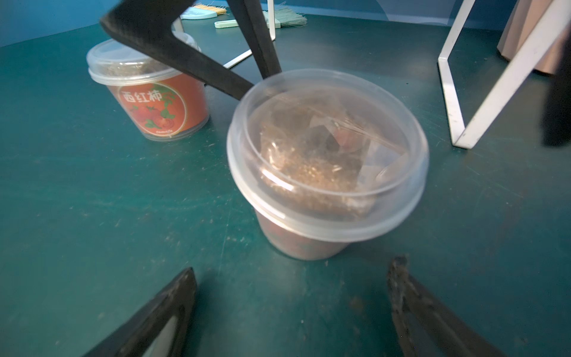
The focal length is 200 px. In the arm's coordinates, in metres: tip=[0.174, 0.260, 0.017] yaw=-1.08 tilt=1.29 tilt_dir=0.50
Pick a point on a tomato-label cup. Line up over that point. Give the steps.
Tomato-label cup: pixel (155, 104)
Going straight down, the gripper lands at: (287, 291)
Error right in the picture ~ -0.103 m
Error up in the picture ~ 0.111 m
Picture right, in the arm's axes = (cos(yaw), sin(yaw)) = (cos(-1.08), sin(-1.08)) = (0.471, -0.882)
Picture up, in the arm's axes = (-sin(yaw), cos(yaw)) = (0.882, 0.471)
Move = error right * picture right + error up * picture up = -0.103 * (0.471, -0.882) + 0.111 * (0.882, 0.471) = (0.049, 0.143) m
Target = tip + move = (0.174, 0.260) + (0.049, 0.143) = (0.223, 0.403) m
Length of the move = sqrt(0.049**2 + 0.143**2) = 0.151 m
Lined up before moving (within 0.02 m)? 0.151 >= 0.02, so no
